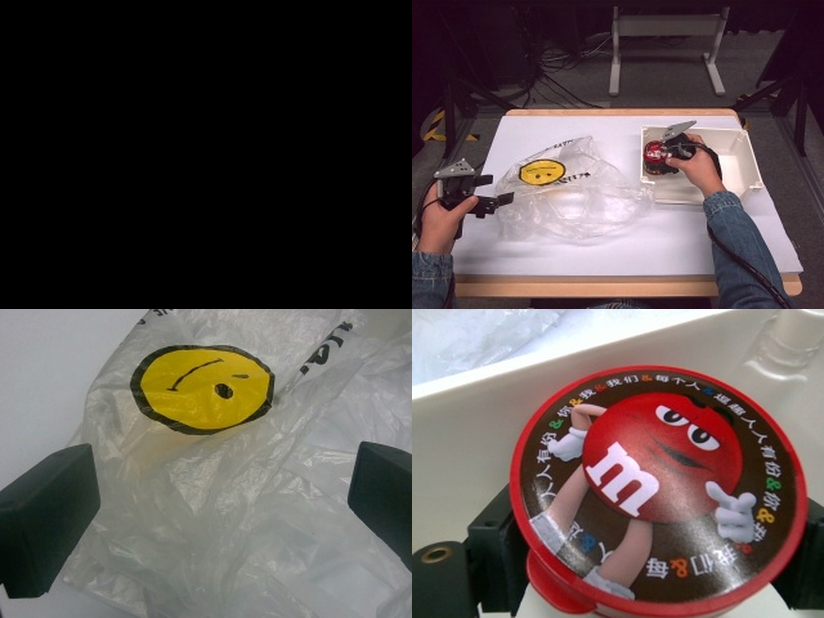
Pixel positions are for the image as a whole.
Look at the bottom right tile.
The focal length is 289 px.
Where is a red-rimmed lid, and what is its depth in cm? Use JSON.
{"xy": [660, 493], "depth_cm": 5.0}
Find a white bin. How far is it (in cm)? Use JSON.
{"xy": [435, 454], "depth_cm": 8.2}
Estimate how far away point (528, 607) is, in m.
0.113
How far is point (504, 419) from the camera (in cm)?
8.4
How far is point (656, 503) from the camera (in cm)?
4.9
